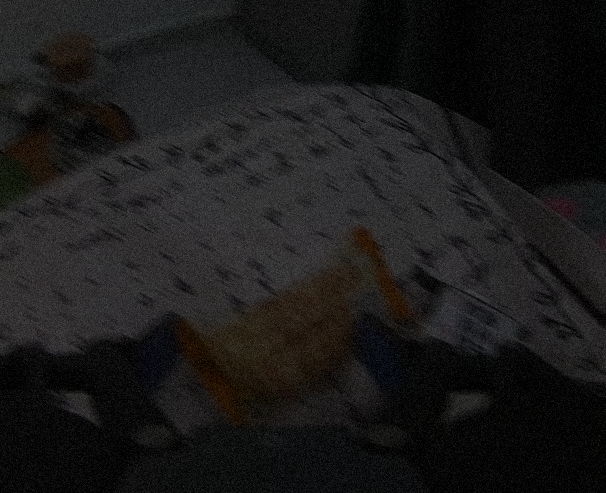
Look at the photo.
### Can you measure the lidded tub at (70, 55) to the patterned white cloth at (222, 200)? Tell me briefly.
Just about 35.1 in.

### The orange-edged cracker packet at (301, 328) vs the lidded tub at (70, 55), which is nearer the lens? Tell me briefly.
The orange-edged cracker packet is closer to the camera.

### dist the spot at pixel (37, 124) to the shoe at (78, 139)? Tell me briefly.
Best guess: 10.4 in.

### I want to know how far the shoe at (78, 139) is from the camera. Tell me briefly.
About 27.0 in.

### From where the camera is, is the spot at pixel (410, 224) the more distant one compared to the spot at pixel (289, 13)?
No

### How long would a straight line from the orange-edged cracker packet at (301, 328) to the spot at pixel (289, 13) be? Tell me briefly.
Around 42.1 in.

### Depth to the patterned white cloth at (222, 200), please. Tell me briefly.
Estimated at 8.3 in.

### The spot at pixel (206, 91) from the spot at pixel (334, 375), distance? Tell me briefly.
Roughly 39.6 in in a straight line.

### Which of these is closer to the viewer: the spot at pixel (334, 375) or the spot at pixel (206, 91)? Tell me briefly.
Should be the spot at pixel (334, 375).

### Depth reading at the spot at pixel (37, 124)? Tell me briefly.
Around 31.6 in.

